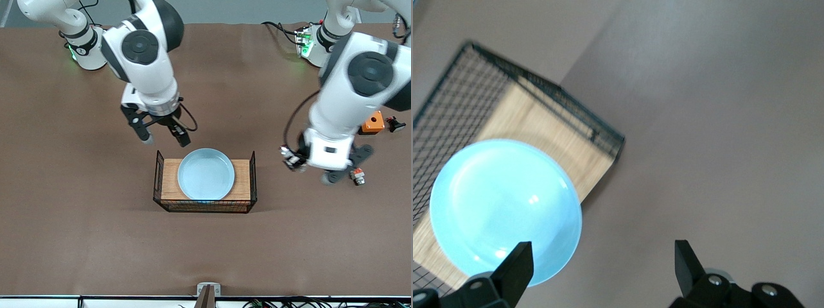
Is the plate located at <502, 205> less than 200 mm from the camera? (Y/N)
N.
Which one is more distant from the lens: point <502, 292> or point <771, 112>?
Point <771, 112>.
Of point <743, 21> and point <452, 272>, which one is farther from the camera?
Point <743, 21>.
how far away is point <605, 165> from the camera in this shot
A rough figure will do.
Approx. 299 mm.
Under 800 mm from the camera, point <773, 50>? (Y/N)
Y.
Determine whether point <607, 127> is positioned at a distance of less than 200 mm from the camera. (Y/N)
N.
